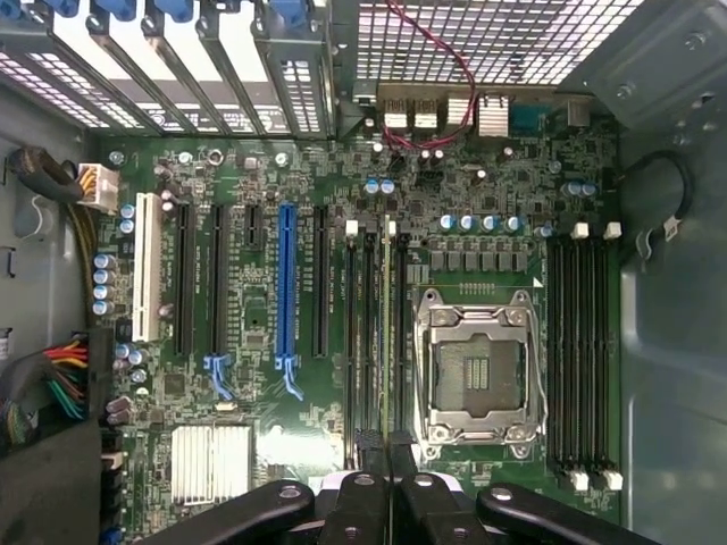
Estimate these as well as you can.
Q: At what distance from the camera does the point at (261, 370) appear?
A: The range from the camera to the point at (261, 370) is 27.2 centimeters.
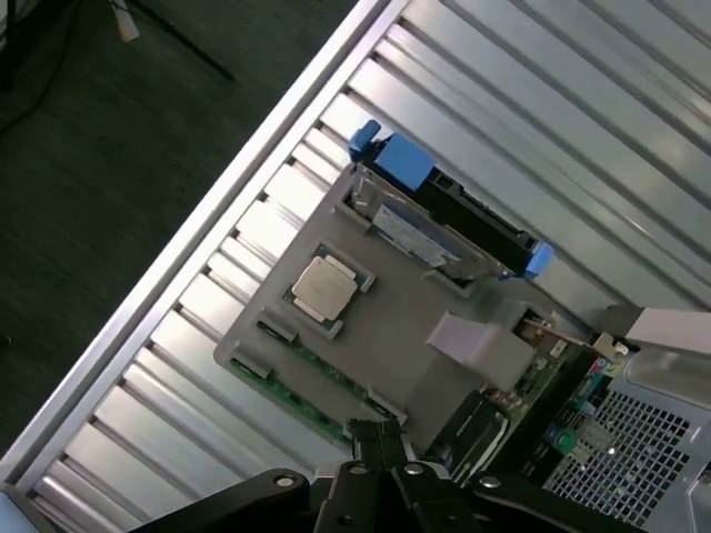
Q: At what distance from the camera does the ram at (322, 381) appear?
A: The range from the camera to the ram at (322, 381) is 36.7 centimeters.
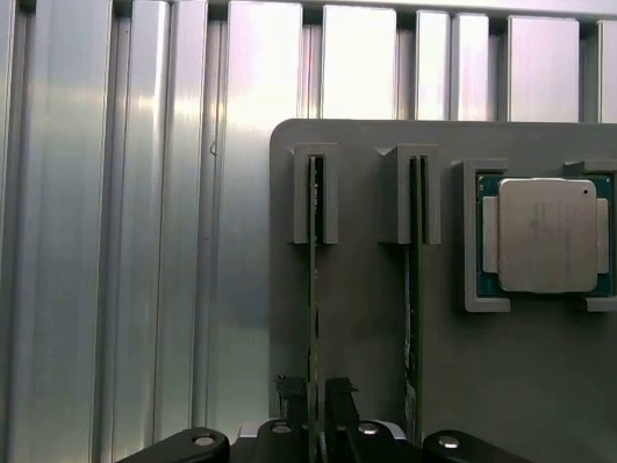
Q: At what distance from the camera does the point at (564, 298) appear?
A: The range from the camera to the point at (564, 298) is 18.7 centimeters.
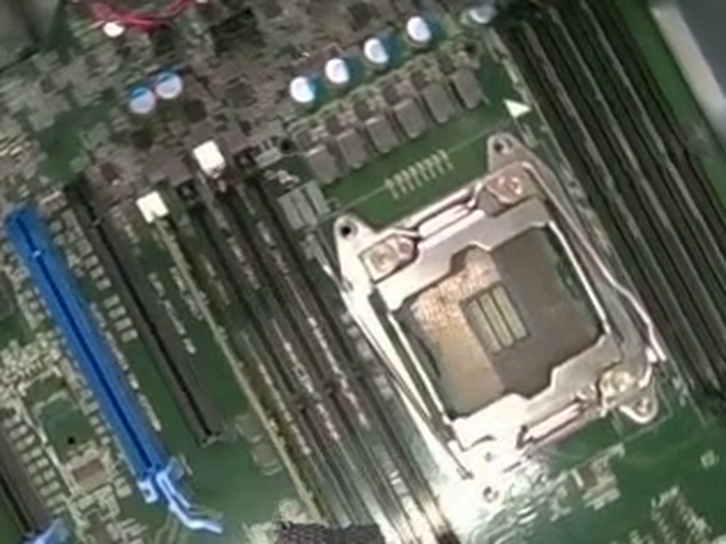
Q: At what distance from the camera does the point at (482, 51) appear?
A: The range from the camera to the point at (482, 51) is 29.4 centimeters.
